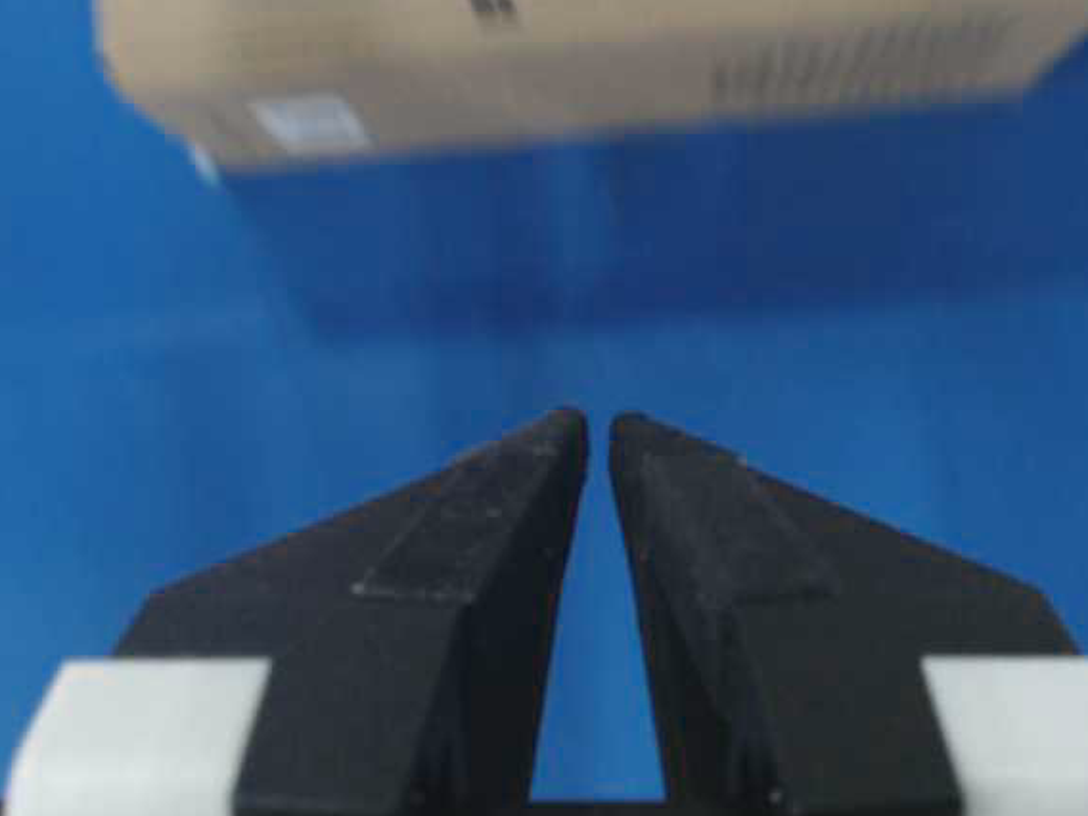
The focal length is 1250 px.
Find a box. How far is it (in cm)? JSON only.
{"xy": [594, 25], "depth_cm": 24.9}
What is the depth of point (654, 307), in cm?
30.8
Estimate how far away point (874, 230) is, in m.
0.31
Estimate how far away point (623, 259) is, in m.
0.31
